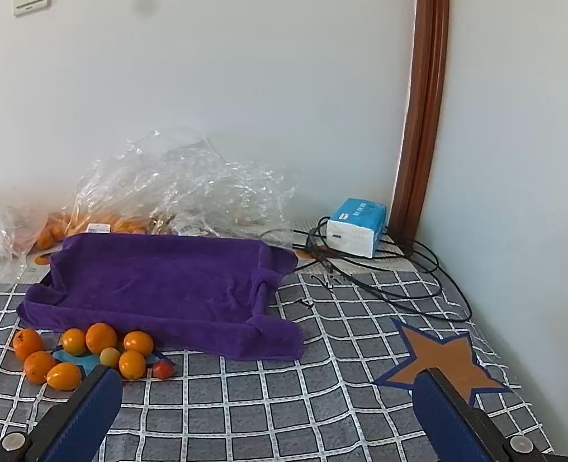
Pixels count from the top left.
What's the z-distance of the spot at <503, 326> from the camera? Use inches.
About 18.2 inches.

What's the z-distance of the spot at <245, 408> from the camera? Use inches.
It's roughly 12.5 inches from the lens.

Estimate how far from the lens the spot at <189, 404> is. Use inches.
It's roughly 12.3 inches from the lens.

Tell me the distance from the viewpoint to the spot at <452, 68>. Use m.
That's 0.574 metres.

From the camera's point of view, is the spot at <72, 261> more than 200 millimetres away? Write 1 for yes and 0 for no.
1

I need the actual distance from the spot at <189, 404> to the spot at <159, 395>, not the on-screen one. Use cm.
approx 3.5 centimetres

